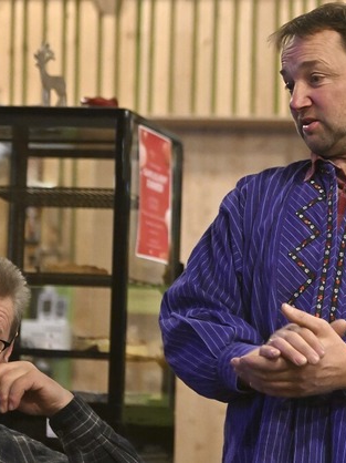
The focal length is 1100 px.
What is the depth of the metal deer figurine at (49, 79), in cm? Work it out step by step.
Opposite edges: (44, 42), (56, 105)
True span ≈ 26.5 cm
Span in pixels = sqrt((56 - 44)^2 + (105 - 42)^2) = 64 px
Depth = focal length * true span / span in pixels = 1100 * 26.5 / 64 = 455.5 cm
